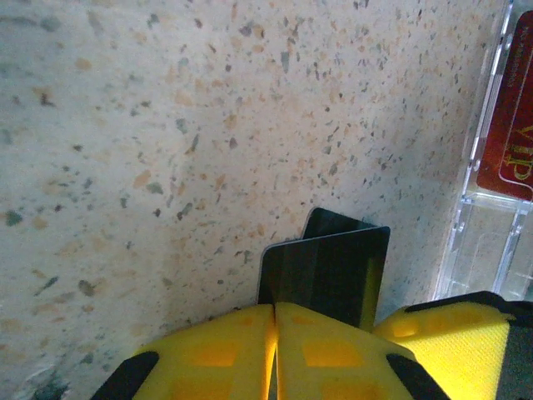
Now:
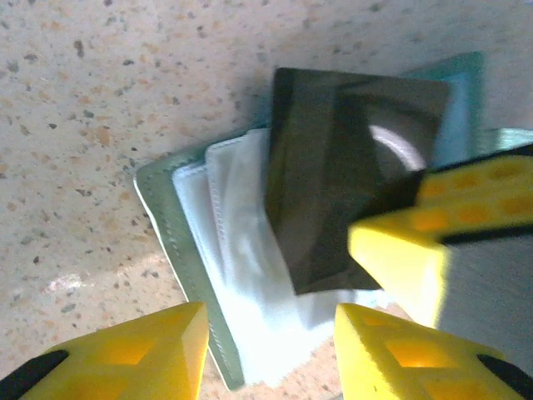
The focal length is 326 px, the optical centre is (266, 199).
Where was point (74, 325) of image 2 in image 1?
out of view
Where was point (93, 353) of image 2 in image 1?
on the gripper
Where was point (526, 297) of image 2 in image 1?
out of view
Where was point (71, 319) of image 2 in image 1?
out of view
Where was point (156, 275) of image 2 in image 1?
out of view
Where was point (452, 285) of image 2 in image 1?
out of view
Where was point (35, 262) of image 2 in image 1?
out of view
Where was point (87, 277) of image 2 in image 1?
out of view
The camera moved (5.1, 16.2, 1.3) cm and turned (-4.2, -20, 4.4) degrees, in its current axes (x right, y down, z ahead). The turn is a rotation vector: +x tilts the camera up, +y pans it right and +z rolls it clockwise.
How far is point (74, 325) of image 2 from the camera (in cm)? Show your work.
Match in image 1: out of view, so can't triangulate
Estimated depth ~ 11.1 cm
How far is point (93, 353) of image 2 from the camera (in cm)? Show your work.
Match in image 1: it moves with the camera, so can't triangulate
Estimated depth ~ 6.3 cm
